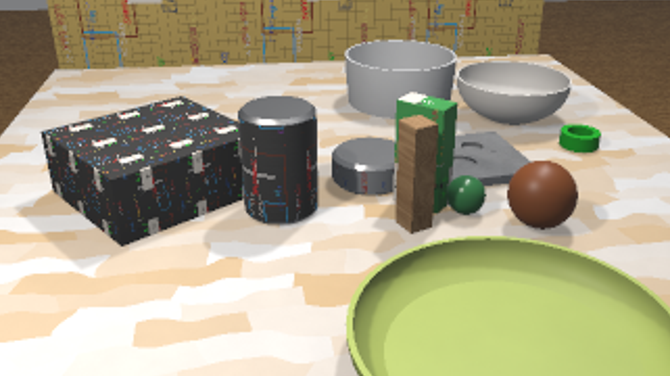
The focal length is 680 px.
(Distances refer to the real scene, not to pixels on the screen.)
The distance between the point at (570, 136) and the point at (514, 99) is 0.084 m.
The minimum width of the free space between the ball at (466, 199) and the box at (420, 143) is 0.028 m.
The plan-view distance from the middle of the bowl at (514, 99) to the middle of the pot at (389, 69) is 0.162 m.
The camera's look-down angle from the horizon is 27 deg.
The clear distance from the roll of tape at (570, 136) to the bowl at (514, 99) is 0.027 m.
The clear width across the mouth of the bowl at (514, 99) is 0.149 m.
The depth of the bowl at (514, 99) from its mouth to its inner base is 0.055 m.
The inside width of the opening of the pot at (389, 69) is 0.153 m.
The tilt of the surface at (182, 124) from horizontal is 0 deg.
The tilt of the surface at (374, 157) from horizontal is 2 deg.
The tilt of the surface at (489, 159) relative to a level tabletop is 2 deg.
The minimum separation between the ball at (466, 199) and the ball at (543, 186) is 0.022 m.
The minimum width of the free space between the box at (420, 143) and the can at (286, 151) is 0.080 m.
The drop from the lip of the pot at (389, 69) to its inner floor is 0.067 m.
